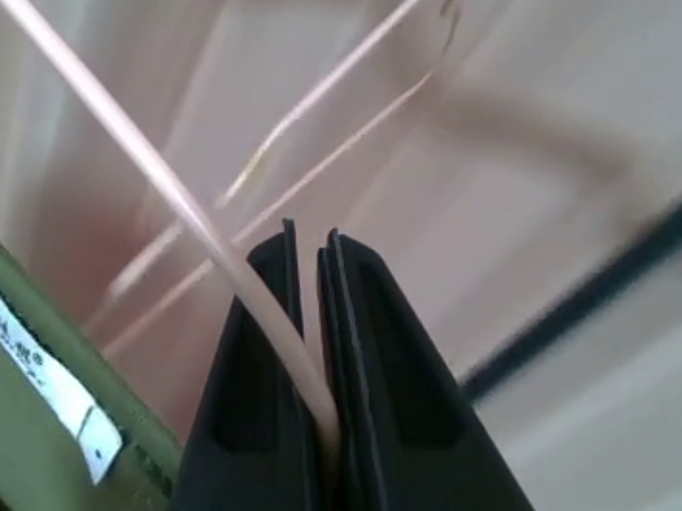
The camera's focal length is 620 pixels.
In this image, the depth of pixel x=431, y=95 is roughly 0.509 metres.
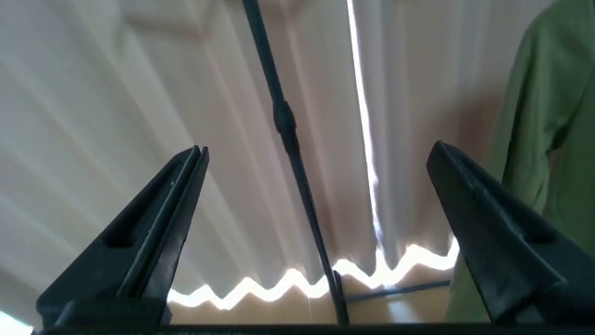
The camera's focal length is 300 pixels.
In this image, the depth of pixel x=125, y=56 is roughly 0.584 metres.
